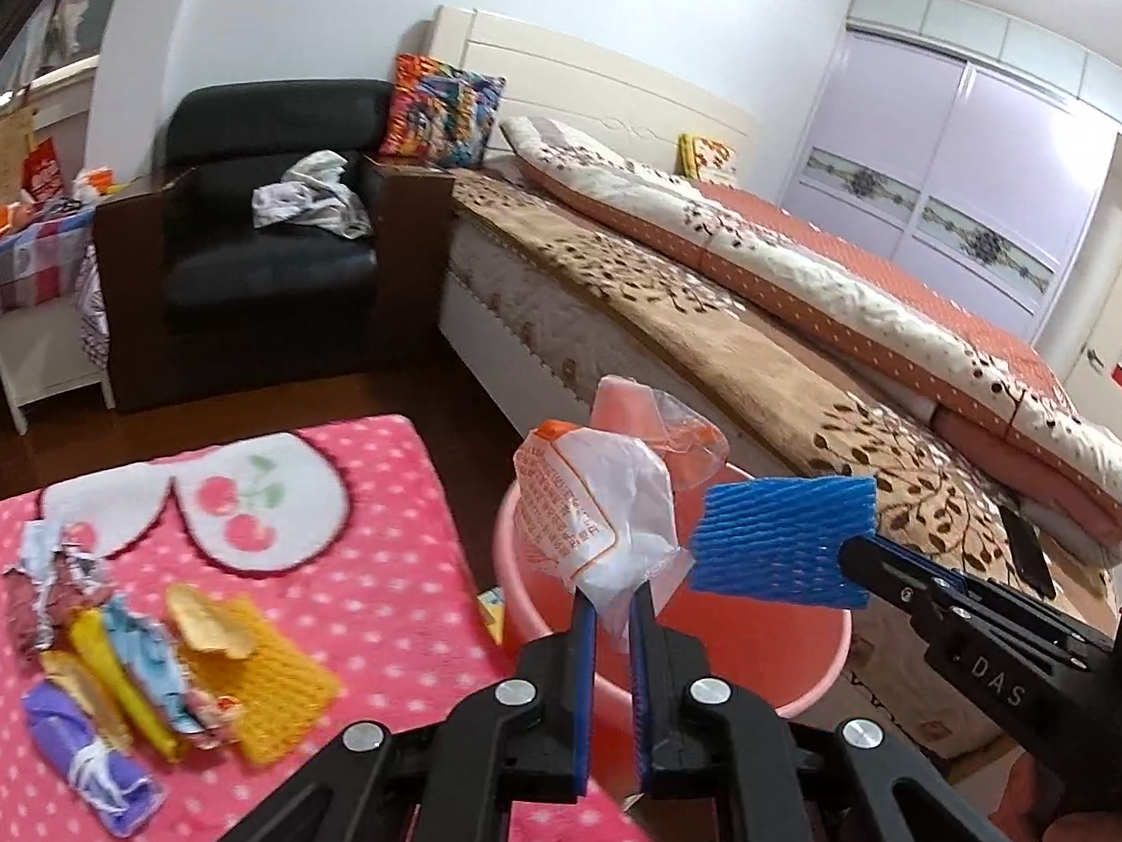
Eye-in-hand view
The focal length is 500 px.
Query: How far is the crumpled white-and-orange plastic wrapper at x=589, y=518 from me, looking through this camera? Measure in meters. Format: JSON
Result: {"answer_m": 0.120}
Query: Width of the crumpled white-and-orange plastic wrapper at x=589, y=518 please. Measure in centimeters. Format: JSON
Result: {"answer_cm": 4.0}
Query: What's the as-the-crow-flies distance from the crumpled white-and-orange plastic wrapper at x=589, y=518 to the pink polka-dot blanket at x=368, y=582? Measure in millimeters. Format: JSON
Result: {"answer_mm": 178}
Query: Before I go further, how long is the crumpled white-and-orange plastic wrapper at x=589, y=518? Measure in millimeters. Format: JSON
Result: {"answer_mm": 57}
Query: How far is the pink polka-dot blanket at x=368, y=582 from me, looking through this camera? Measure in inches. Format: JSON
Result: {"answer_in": 9.3}
